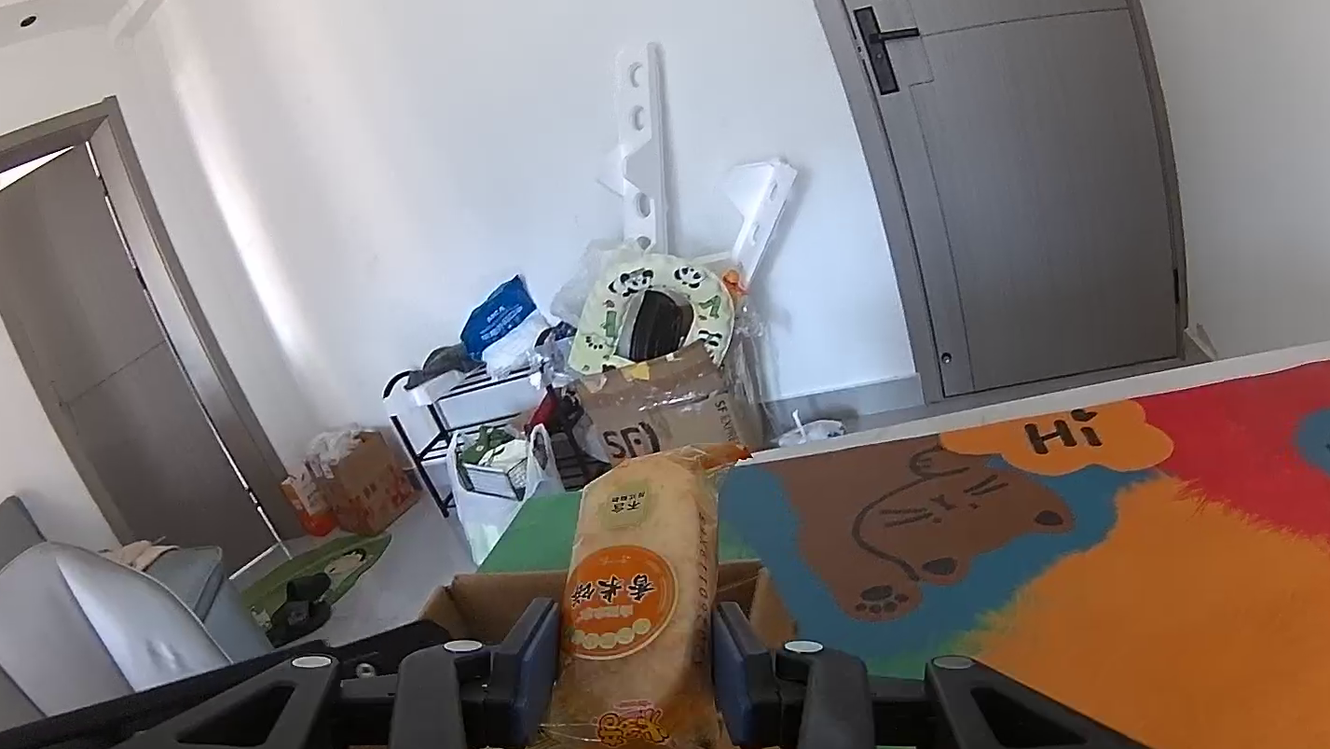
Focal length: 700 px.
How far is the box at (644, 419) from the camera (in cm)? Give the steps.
Physical size ≈ 40.1 cm
Endpoints: (594, 435), (738, 392)
Size in the image = √((738 - 594)² + (435 - 392)²) = 150 px
Depth = focal length × physical size / size in the image = 700 × 40.1 / 150 = 187.1 cm
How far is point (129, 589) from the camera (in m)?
0.665
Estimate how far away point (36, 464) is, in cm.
163.5
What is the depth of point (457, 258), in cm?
206.5
